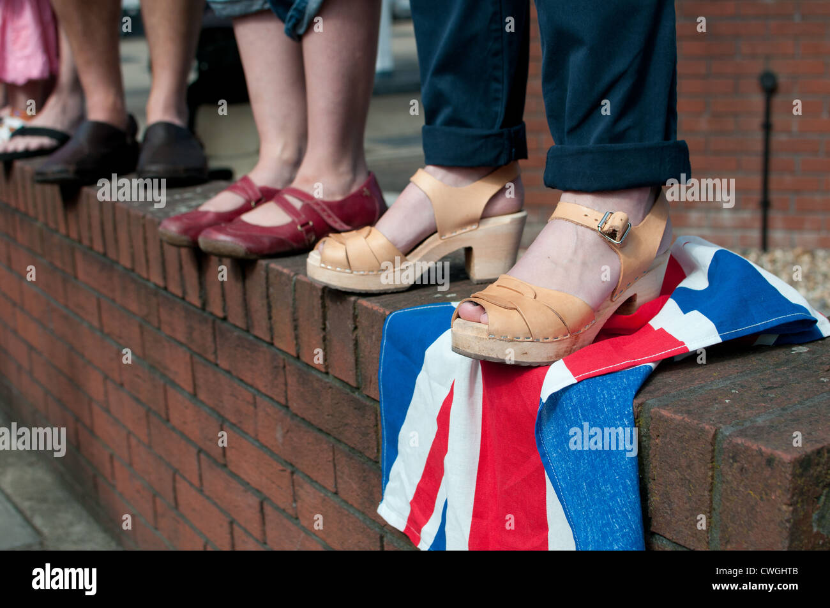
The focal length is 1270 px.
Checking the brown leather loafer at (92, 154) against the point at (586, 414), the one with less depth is the point at (586, 414).
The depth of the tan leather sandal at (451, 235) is 140 centimetres.
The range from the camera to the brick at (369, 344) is 135 centimetres.
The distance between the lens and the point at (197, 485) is 181 centimetres.
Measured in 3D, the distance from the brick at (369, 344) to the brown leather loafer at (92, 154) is 85 centimetres.
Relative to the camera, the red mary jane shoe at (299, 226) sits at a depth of 151 centimetres.
